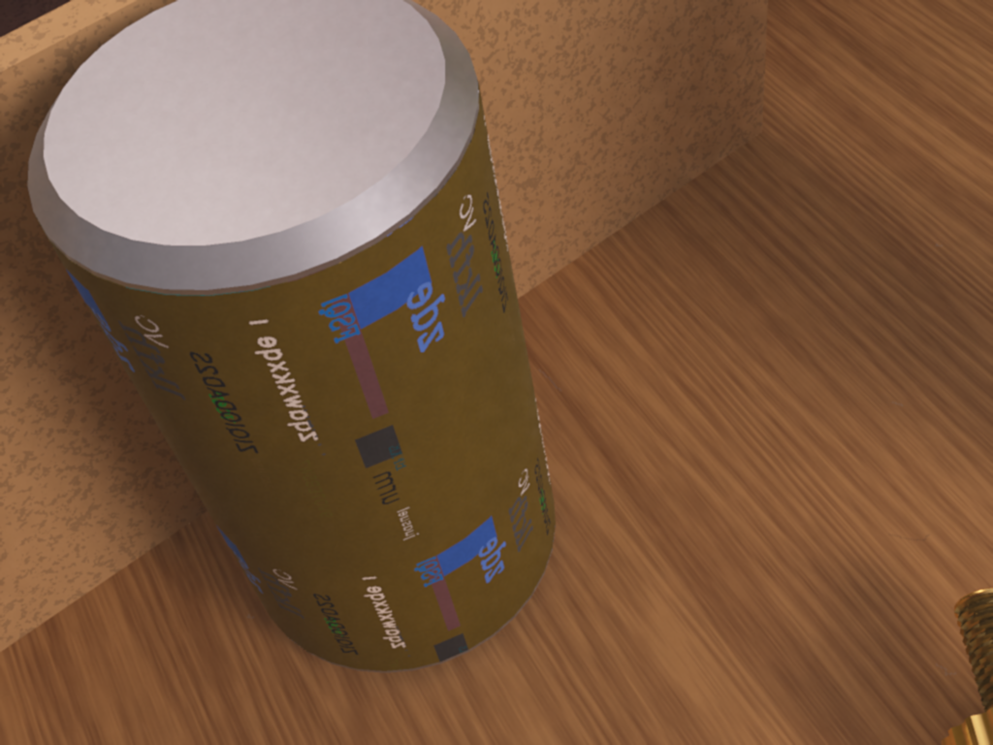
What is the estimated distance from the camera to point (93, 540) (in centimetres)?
26.6

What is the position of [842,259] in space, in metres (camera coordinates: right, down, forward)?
(0.084, -0.027, 0.305)

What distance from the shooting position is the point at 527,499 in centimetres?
23.5

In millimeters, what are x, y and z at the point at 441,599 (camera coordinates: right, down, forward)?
(-10, 42, 231)

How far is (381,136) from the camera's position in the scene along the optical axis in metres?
0.168

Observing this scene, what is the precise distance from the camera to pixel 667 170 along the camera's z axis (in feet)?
1.048

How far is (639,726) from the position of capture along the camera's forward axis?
0.786 feet

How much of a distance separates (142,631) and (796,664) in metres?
0.136

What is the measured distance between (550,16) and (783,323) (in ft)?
0.298

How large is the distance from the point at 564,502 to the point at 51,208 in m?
0.137

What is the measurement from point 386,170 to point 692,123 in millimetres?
167

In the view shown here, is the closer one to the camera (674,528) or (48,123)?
(48,123)

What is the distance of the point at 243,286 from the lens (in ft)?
0.525

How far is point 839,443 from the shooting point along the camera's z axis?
0.895ft

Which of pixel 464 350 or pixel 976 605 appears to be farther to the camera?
pixel 976 605

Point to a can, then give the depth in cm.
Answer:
(315, 308), 16.6 cm

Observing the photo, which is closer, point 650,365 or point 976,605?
point 976,605

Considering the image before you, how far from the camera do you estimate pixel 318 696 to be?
252 millimetres
